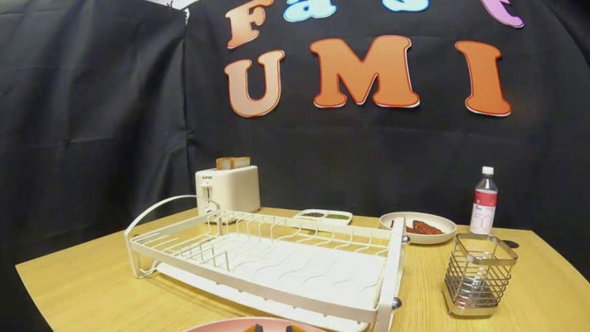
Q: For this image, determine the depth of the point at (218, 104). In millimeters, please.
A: I'd estimate 1106 mm.
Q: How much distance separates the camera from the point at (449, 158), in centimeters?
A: About 71.7 cm.
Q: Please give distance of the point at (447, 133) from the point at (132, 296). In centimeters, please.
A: That's roughly 87.6 cm.
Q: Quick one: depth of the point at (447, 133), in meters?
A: About 0.717 m.
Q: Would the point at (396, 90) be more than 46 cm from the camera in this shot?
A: yes
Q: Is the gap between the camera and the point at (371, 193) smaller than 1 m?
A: yes
